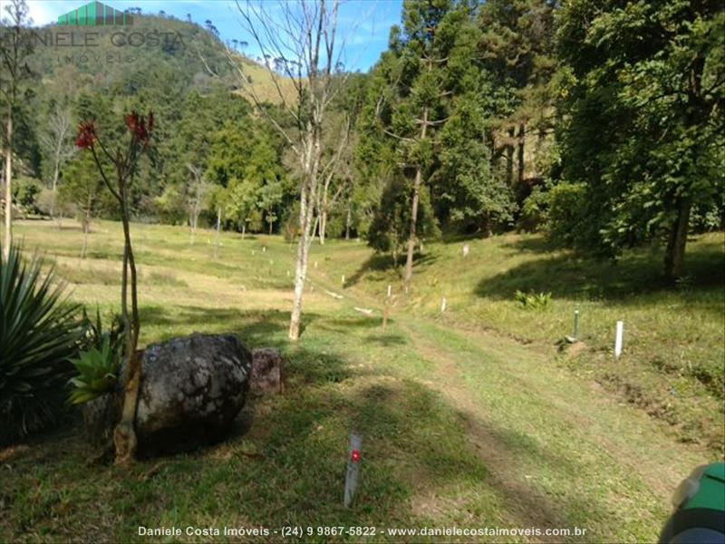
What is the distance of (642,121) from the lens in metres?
12.4

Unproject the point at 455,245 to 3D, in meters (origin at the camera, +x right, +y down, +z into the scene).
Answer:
(6.89, -1.98, 33.50)

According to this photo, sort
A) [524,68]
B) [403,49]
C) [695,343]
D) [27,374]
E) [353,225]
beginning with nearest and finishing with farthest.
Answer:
[27,374] < [695,343] < [403,49] < [524,68] < [353,225]

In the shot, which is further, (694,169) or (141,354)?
(694,169)

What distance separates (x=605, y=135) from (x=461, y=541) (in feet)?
46.3

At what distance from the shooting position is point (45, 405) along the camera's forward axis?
16.7 feet

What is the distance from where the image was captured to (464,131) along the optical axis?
2242 centimetres

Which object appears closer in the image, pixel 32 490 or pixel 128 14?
pixel 32 490

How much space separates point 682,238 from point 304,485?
13.4 m

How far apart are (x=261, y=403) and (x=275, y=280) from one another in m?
23.5

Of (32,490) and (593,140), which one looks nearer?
(32,490)

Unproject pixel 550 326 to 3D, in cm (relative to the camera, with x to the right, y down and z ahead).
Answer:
(552, 161, 1327)

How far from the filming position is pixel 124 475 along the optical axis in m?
4.13

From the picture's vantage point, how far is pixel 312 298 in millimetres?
22031

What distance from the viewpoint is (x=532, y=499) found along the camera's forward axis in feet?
15.3

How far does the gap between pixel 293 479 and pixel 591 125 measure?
1435cm

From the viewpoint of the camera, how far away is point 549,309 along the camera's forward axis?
14477 millimetres

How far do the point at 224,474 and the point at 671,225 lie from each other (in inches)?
563

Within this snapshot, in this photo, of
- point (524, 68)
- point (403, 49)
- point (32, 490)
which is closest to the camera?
point (32, 490)

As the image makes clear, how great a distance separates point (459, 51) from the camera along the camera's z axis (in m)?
22.0

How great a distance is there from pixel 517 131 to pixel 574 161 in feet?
73.1

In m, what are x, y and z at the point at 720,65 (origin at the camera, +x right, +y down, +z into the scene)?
(8.21, -4.73, 10.38)

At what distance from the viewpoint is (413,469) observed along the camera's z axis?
4.76 meters
